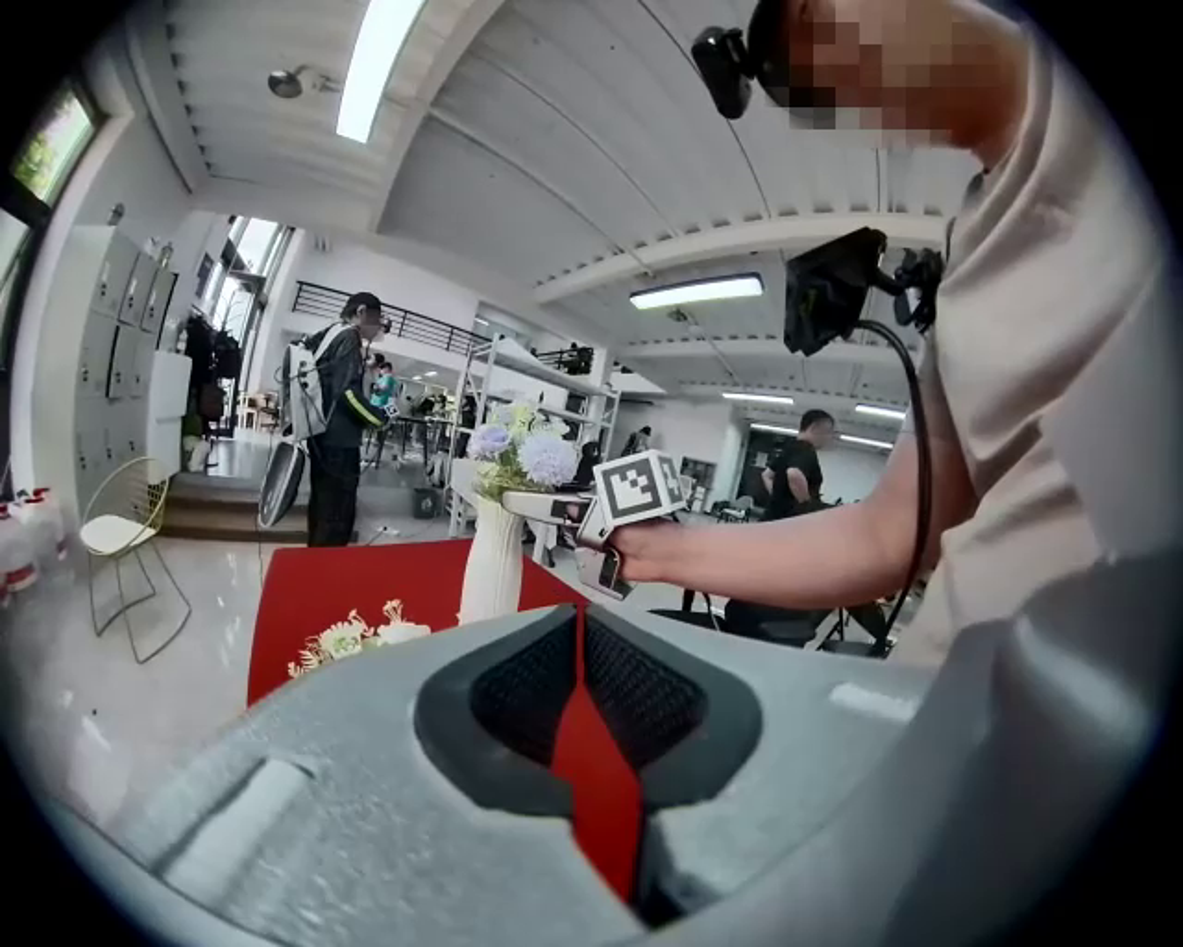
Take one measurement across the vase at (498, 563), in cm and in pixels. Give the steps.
True size ~ 7.8 cm
Endpoints: (468, 559), (519, 567)
Size in pixels = sqrt((519 - 468)**2 + (567 - 559)**2) = 52 px
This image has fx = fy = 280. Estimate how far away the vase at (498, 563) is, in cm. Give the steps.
Depth = focal length * true size / size in pixels = 280 * 7.8 / 52 = 42.0 cm
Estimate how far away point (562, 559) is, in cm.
257.6
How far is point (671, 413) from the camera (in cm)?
495.5
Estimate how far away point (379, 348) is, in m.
6.17
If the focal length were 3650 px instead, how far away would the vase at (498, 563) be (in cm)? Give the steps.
Depth = focal length * true size / size in pixels = 3650 * 7.8 / 52 = 547.5 cm
